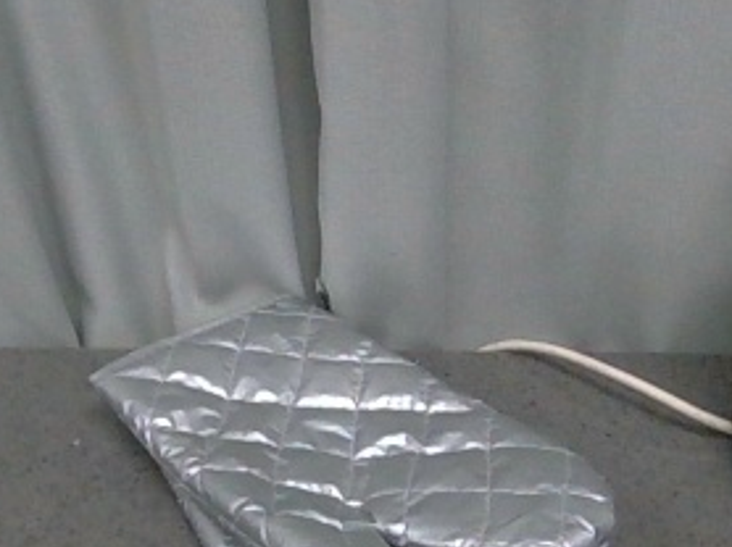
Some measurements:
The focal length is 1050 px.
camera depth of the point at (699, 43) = 22.6 inches.
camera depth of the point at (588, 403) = 24.7 inches.
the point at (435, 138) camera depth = 23.4 inches.
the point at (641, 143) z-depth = 23.7 inches.
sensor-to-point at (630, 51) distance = 22.7 inches.
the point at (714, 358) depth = 26.5 inches.
